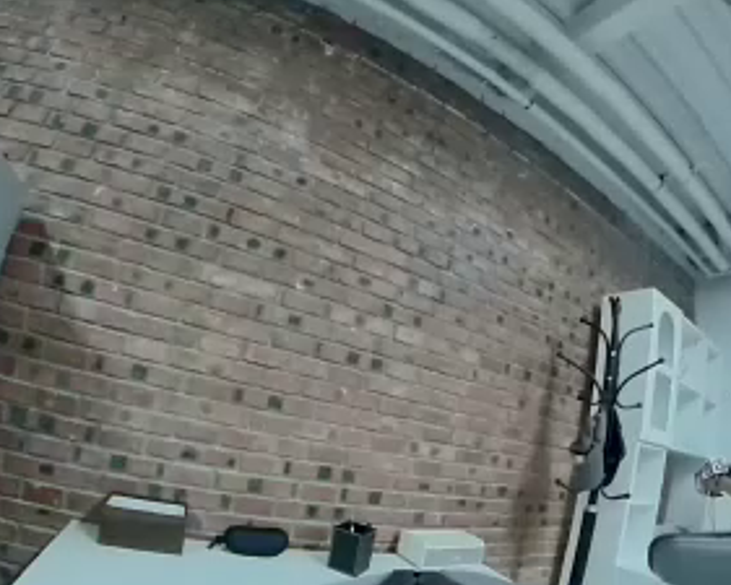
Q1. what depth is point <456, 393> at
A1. 130 centimetres

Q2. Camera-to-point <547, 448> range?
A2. 144 centimetres

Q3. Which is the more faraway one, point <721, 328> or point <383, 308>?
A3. point <721, 328>

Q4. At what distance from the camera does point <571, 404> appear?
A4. 155 centimetres

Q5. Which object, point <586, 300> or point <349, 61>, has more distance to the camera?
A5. point <586, 300>

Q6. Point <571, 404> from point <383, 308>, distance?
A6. 101 centimetres

